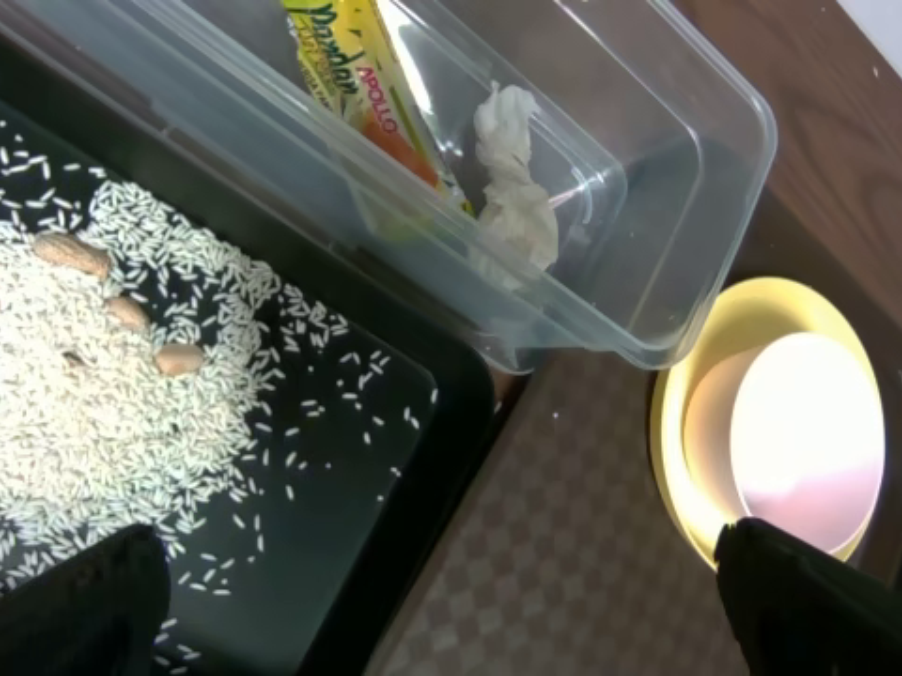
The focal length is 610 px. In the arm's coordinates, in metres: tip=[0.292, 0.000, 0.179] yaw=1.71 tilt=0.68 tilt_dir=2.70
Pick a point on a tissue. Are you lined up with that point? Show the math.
Tissue: at (512, 179)
Going straight down, the gripper lands at: (260, 453)
Offset right in the image ~ 0.108 m
Offset up in the image ~ 0.129 m
Image right, in the arm's axes = (cos(yaw), sin(yaw)) = (cos(1.71), sin(1.71)) = (-0.139, 0.990)
Image up, in the arm's axes = (-sin(yaw), cos(yaw)) = (-0.990, -0.139)
Move = offset right * image right + offset up * image up = 0.108 * (-0.139, 0.990) + 0.129 * (-0.990, -0.139) = (-0.143, 0.089) m
Target = tip + move = (0.292, 0.000) + (-0.143, 0.089) = (0.149, 0.089) m
Length of the move = sqrt((-0.143)**2 + 0.089**2) = 0.168 m
Lined up (within 0.02 m)? 0.168 >= 0.02, so no
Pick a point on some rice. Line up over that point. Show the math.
Rice: at (38, 376)
Going straight down, the gripper lands at: (260, 453)
Offset right in the image ~ -0.086 m
Offset up in the image ~ 0.031 m
Image right, in the arm's axes = (cos(yaw), sin(yaw)) = (cos(1.71), sin(1.71)) = (-0.139, 0.990)
Image up, in the arm's axes = (-sin(yaw), cos(yaw)) = (-0.990, -0.139)
Move = offset right * image right + offset up * image up = -0.086 * (-0.139, 0.990) + 0.031 * (-0.990, -0.139) = (-0.019, -0.089) m
Target = tip + move = (0.292, 0.000) + (-0.019, -0.089) = (0.273, -0.089) m
Length of the move = sqrt((-0.019)**2 + (-0.089)**2) = 0.091 m
Lined up already (within 0.02 m)? 0.091 >= 0.02, so no
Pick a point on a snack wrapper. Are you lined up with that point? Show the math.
Snack wrapper: at (350, 76)
Going straight down, the gripper lands at: (260, 453)
Offset right in the image ~ 0.032 m
Offset up in the image ~ 0.172 m
Image right, in the arm's axes = (cos(yaw), sin(yaw)) = (cos(1.71), sin(1.71)) = (-0.139, 0.990)
Image up, in the arm's axes = (-sin(yaw), cos(yaw)) = (-0.990, -0.139)
Move = offset right * image right + offset up * image up = 0.032 * (-0.139, 0.990) + 0.172 * (-0.990, -0.139) = (-0.175, 0.008) m
Target = tip + move = (0.292, 0.000) + (-0.175, 0.008) = (0.117, 0.008) m
Length of the move = sqrt((-0.175)**2 + 0.008**2) = 0.175 m
Lined up (within 0.02 m)? 0.175 >= 0.02, so no
